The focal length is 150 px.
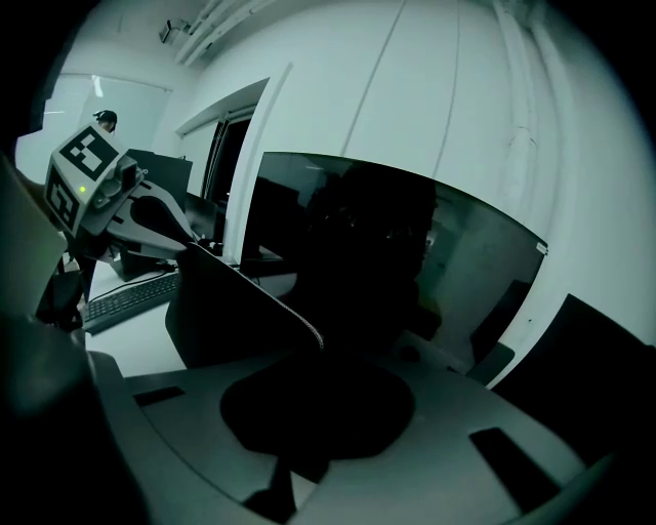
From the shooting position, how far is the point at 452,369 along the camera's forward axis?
0.665 ft

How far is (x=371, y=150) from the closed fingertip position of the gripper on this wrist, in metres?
0.54

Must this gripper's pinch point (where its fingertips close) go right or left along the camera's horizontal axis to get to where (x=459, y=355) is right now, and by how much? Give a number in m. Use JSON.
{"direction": "right", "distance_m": 0.237}

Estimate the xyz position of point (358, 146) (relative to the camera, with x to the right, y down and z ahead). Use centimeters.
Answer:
(10.2, -39.3, 42.8)

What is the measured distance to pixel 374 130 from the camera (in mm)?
394

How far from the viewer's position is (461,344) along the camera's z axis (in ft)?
0.64

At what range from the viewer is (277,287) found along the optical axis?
37.3cm

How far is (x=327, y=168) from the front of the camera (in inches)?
10.29

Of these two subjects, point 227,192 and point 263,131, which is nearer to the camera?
point 263,131

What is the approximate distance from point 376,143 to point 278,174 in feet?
1.10

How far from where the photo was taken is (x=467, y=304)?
187mm

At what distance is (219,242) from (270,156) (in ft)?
2.11

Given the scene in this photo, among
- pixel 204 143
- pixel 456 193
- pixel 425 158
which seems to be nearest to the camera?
pixel 456 193

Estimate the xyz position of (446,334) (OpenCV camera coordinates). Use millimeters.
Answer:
(198, 115, 207)

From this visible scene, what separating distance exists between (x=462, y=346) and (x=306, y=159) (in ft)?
1.48

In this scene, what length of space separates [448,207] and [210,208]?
3.111 feet

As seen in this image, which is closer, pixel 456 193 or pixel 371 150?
pixel 456 193

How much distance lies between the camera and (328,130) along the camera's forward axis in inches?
17.87

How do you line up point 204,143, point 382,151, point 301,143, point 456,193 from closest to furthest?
point 456,193 → point 382,151 → point 301,143 → point 204,143

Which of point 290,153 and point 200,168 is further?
point 200,168

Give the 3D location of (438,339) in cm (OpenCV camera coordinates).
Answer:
(18.8, 12.6, 21.4)

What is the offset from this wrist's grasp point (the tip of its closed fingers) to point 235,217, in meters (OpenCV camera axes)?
(-0.462, -0.298, 0.597)

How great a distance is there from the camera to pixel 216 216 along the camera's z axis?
660 millimetres

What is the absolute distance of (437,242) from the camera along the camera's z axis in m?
0.20

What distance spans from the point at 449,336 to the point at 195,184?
2.09m

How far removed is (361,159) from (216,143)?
1.46 m
